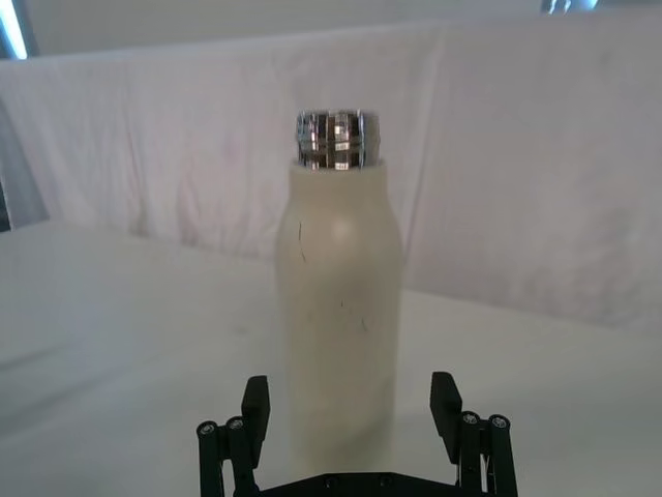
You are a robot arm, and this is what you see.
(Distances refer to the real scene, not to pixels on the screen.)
Euclidean distance the spot at pixel x=213, y=50 to the spot at pixel x=68, y=291 - 39.7 cm
the spot at pixel x=68, y=291 depth from viewpoint - 53.6 cm
camera-to-spot at pixel x=174, y=167 distance - 70.9 cm
camera-to-spot at pixel x=440, y=412 distance - 15.5 cm
the spot at pixel x=528, y=458 depth estimate - 27.8 cm
